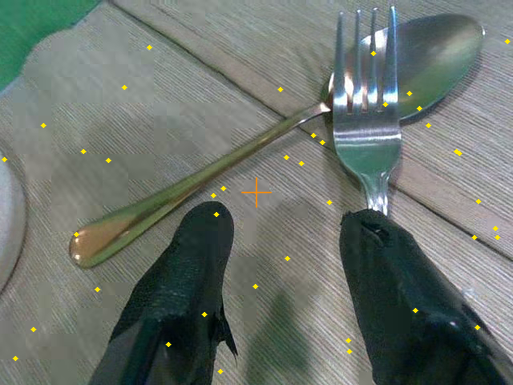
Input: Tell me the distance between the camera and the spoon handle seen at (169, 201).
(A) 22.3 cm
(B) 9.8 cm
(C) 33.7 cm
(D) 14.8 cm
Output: D
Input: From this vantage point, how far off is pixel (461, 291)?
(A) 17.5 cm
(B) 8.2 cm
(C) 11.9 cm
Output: C
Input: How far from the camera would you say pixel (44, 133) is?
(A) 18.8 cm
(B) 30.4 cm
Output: A
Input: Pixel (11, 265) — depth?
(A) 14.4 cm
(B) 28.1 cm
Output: A
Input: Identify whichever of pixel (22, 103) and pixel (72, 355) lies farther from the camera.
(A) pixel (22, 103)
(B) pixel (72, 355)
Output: A
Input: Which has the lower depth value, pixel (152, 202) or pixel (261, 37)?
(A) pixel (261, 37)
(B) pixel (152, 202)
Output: B
